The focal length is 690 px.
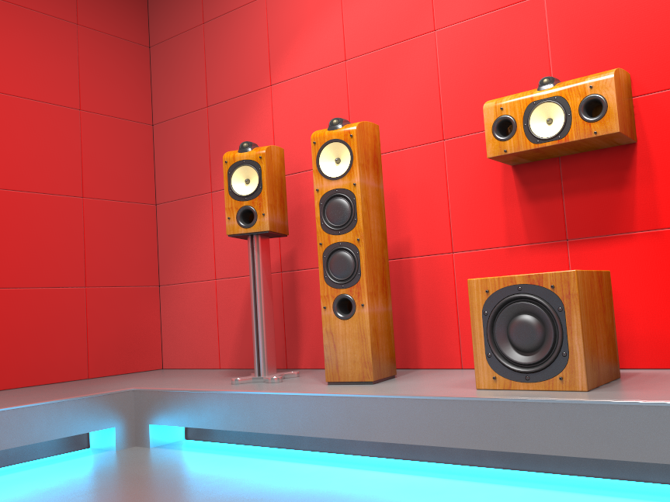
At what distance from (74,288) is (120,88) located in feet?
4.07

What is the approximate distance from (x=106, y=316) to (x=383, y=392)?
2.13 m

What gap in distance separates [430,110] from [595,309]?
4.23 feet

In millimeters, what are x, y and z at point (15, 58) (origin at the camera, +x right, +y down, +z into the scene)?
(-1673, -1007, 3611)

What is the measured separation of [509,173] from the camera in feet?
9.30

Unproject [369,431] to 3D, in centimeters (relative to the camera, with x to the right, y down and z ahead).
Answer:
(12, 60, 227)

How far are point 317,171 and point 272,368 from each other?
2.99ft

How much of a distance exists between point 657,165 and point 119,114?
297 centimetres

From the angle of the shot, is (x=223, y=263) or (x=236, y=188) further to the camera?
(x=223, y=263)

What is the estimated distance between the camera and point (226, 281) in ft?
12.6

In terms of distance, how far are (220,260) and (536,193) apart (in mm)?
1851

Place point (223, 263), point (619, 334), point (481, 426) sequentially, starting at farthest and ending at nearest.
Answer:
point (223, 263) > point (619, 334) > point (481, 426)

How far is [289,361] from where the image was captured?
11.6ft

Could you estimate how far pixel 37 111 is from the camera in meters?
3.68

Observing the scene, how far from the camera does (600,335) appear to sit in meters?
2.16

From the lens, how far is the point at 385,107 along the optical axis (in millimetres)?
3219

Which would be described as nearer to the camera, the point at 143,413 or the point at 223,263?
the point at 143,413

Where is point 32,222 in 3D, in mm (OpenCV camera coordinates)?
(-1575, -149, 3593)

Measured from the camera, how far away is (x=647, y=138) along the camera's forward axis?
251 centimetres

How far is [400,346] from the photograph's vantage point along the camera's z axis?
10.3ft

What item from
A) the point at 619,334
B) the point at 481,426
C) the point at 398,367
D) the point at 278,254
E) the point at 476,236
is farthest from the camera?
the point at 278,254

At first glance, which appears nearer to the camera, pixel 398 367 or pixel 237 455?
pixel 237 455

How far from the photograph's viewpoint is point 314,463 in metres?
2.45
